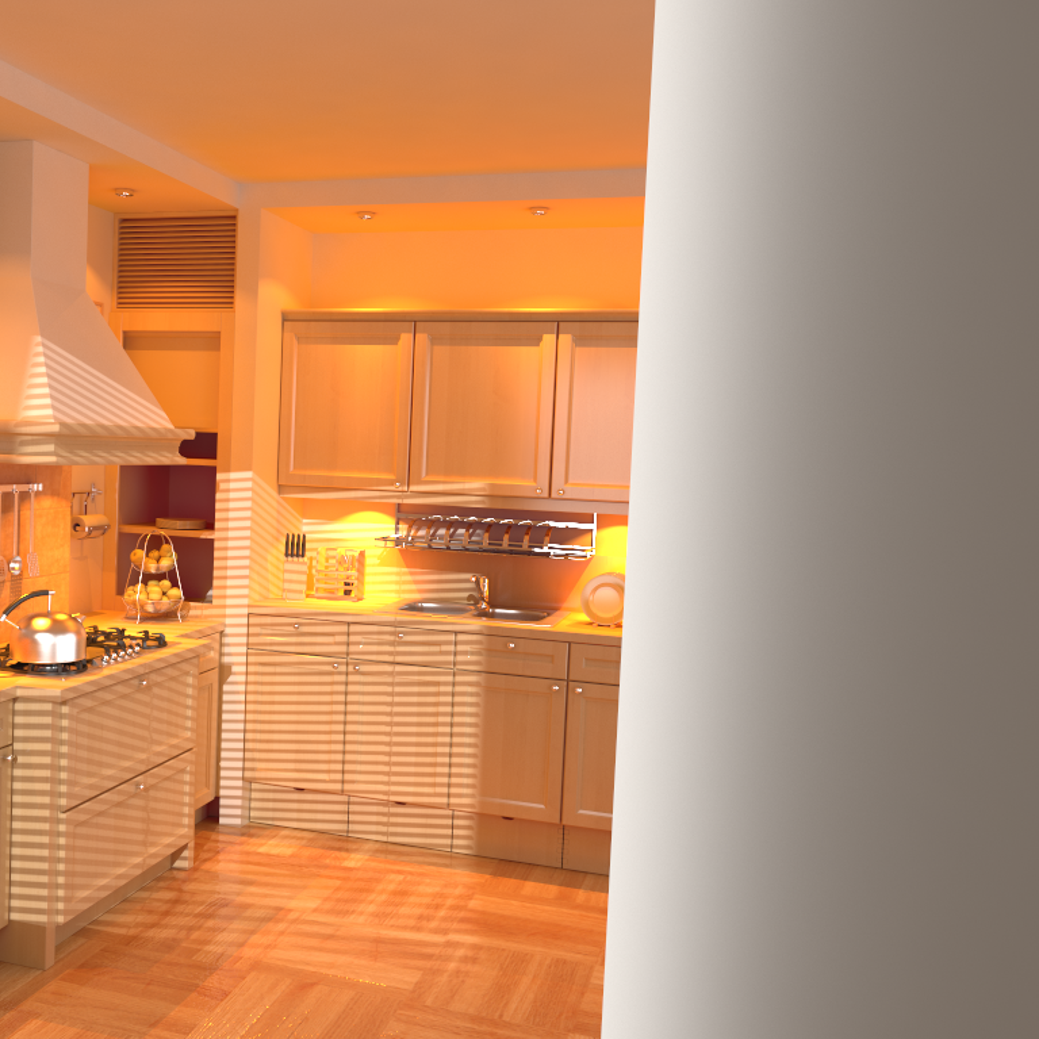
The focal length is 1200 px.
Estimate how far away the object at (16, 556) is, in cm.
431.1
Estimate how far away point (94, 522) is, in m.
4.93
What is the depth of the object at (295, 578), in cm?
524.9
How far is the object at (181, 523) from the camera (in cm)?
530.3
